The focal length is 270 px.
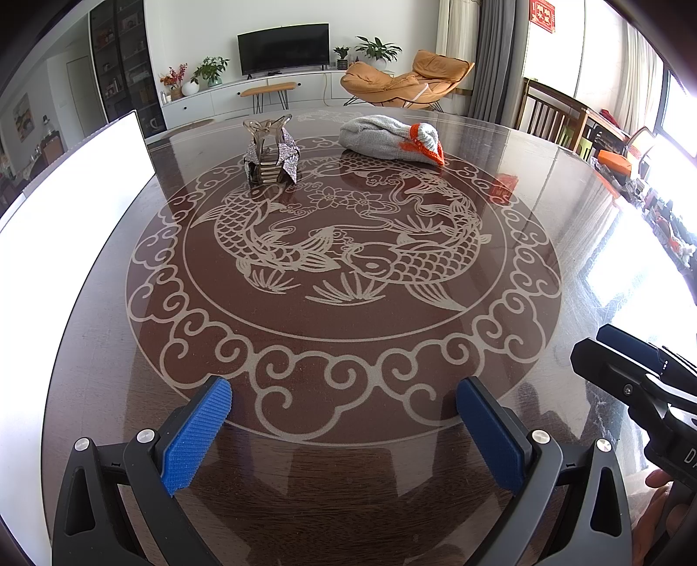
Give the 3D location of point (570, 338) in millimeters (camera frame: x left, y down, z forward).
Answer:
(-146, 24, 123)

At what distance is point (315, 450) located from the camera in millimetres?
98

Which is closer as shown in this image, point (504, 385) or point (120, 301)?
point (504, 385)

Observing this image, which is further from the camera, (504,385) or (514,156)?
(514,156)

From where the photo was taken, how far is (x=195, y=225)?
0.610 feet

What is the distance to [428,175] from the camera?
228 mm

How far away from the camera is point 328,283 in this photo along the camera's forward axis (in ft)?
0.488

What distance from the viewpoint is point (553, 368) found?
11.3 centimetres

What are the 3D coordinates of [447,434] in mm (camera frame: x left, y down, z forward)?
(-46, 57, 100)

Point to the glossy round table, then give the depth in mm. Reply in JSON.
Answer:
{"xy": [545, 244], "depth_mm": 175}

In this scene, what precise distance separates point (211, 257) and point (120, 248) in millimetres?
113

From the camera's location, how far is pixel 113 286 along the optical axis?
0.151 metres

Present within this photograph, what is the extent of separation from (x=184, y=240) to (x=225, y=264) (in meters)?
0.056

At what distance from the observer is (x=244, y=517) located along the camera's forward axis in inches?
3.07

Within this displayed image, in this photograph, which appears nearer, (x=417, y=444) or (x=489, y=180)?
(x=417, y=444)

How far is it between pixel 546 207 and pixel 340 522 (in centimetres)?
32.2

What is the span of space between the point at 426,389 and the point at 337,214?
5.25 inches

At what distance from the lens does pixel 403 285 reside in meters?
0.148

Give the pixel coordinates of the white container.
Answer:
[83,174]

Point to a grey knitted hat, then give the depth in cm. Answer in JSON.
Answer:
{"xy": [388, 138], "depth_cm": 21.8}
